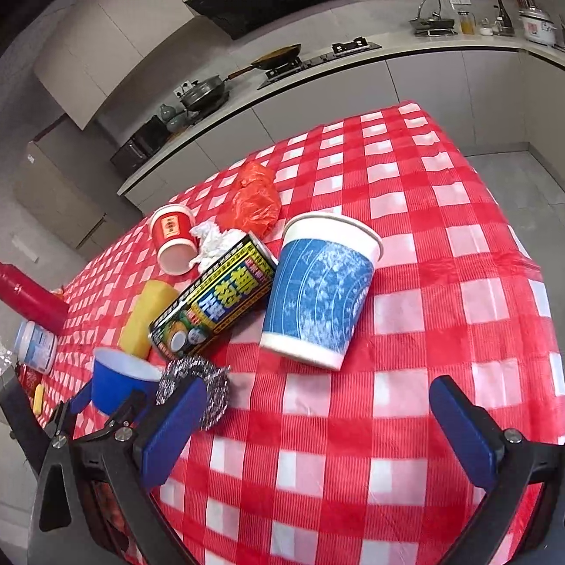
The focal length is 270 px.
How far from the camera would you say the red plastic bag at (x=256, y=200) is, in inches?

10.0 inches

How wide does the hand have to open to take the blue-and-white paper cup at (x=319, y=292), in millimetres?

57 millimetres

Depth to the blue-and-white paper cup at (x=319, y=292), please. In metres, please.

0.147 metres

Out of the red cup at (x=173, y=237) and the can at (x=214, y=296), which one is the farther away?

the red cup

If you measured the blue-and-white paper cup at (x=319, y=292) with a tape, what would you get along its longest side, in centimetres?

8.8 centimetres

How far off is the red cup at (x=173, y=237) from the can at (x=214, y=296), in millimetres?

143 millimetres

